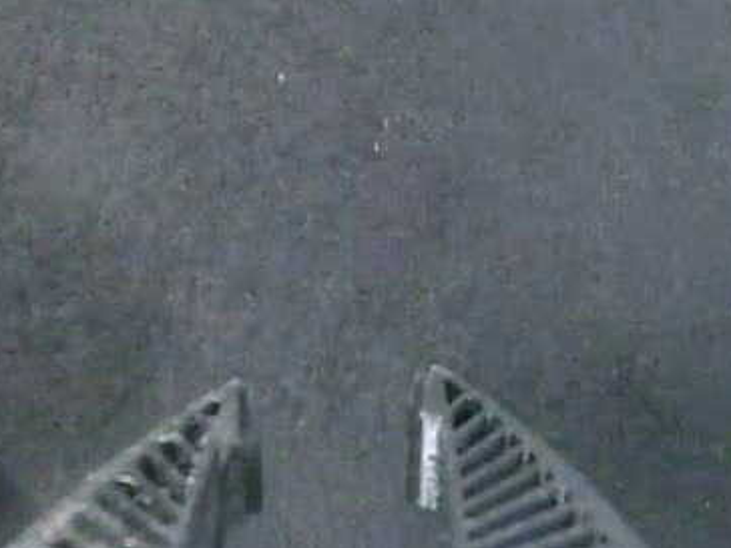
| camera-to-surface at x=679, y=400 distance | 204 mm |
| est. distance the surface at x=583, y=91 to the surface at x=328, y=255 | 77 mm |
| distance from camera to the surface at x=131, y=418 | 193 mm |
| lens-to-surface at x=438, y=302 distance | 207 mm |
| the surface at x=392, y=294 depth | 207 mm |
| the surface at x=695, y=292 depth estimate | 213 mm |
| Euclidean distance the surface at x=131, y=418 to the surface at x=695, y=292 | 130 mm |
